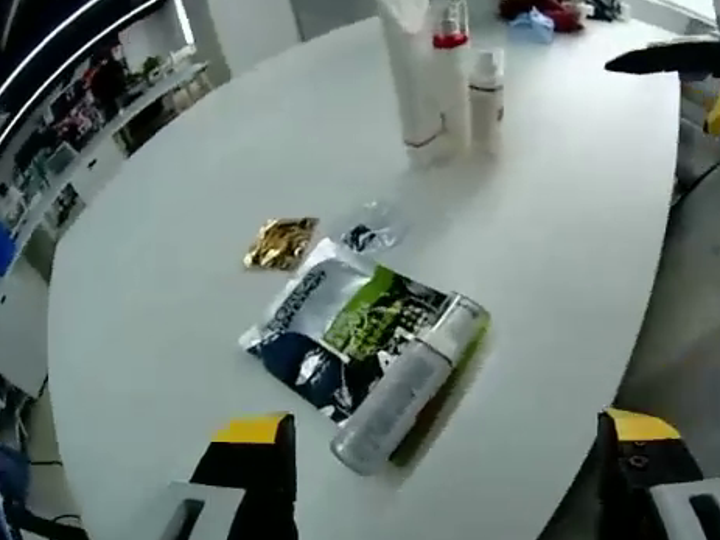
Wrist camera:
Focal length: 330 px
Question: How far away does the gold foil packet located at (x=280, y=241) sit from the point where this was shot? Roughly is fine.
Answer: About 320 millimetres from the camera.

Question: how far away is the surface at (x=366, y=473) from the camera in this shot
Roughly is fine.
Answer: Depth: 153 millimetres.

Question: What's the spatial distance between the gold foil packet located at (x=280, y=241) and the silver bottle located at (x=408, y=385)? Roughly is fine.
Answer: I'd say 203 millimetres.

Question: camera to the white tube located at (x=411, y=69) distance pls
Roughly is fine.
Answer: Close to 240 millimetres.

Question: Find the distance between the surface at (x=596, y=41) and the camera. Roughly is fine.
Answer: Somewhere near 554 millimetres.

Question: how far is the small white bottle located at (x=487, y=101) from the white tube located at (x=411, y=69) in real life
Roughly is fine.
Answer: 80 millimetres or so.

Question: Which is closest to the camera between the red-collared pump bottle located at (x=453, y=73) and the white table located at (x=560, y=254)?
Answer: The white table is closer.

